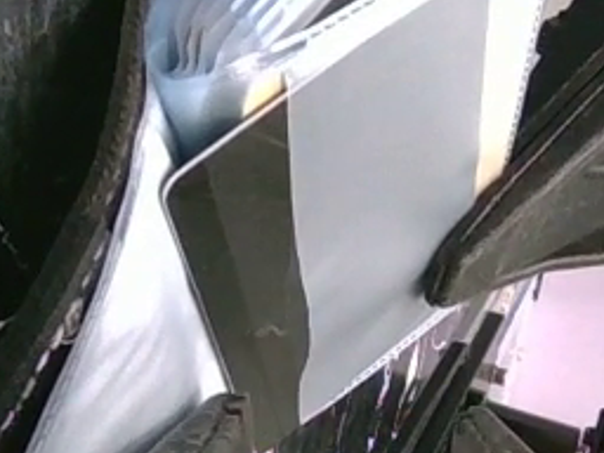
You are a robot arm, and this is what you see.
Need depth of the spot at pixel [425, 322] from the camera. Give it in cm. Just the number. 19.4
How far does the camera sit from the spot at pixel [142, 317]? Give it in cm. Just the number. 12.0
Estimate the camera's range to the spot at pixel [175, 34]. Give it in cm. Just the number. 12.0
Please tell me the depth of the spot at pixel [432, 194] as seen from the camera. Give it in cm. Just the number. 16.7
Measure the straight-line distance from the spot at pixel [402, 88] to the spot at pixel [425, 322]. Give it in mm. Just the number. 66
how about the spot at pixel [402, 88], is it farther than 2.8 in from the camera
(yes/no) yes
